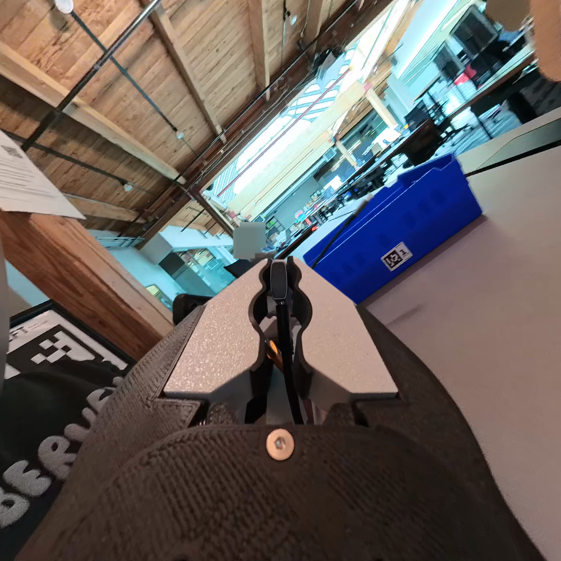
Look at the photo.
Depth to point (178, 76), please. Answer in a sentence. From where the picture was taken, point (178, 76) is about 3.22 m away.
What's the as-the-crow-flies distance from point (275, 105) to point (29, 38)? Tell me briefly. The Euclidean distance from point (275, 105) to point (29, 38) measures 4.01 m.
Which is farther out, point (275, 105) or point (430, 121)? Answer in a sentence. Out of point (275, 105) and point (430, 121), the one further from the camera is point (275, 105).
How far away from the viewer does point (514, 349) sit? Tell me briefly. In camera coordinates, point (514, 349) has a depth of 0.17 m.
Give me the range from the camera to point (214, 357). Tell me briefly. Along the camera's viewing axis, point (214, 357) is 0.07 m out.
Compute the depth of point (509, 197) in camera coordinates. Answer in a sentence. From the look of it, point (509, 197) is 0.33 m from the camera.
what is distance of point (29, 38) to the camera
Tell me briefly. Looking through the camera, point (29, 38) is about 1.94 m away.
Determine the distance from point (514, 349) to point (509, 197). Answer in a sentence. Point (509, 197) lies at a distance from point (514, 349) of about 0.28 m.
